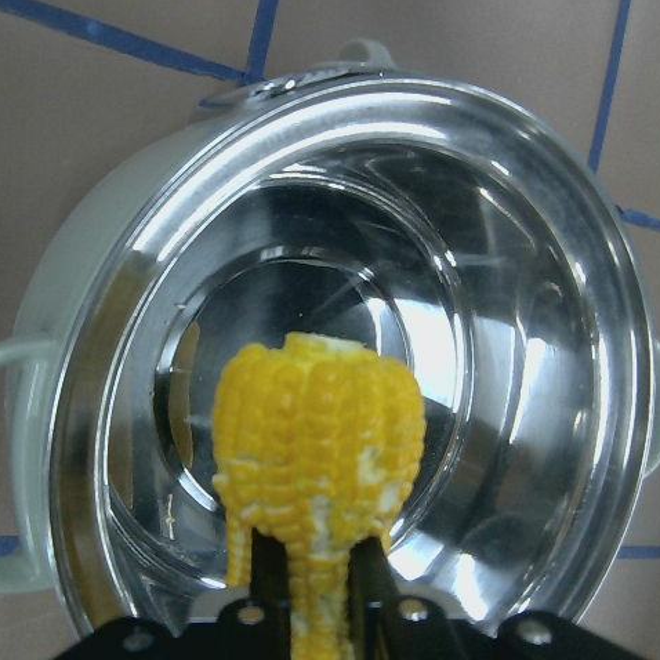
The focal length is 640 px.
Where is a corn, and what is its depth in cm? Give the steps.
Location: (318, 417)
Endpoints: (219, 494), (404, 498)
Apparent span = √((404 - 219)² + (498 - 494)²) = 185 px
Physical span ≈ 4.4 cm
Depth = focal length × physical span / apparent span = 640 × 4.4 / 185 = 15.2 cm
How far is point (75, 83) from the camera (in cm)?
28.3
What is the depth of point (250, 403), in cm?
15.0
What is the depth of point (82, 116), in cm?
28.6
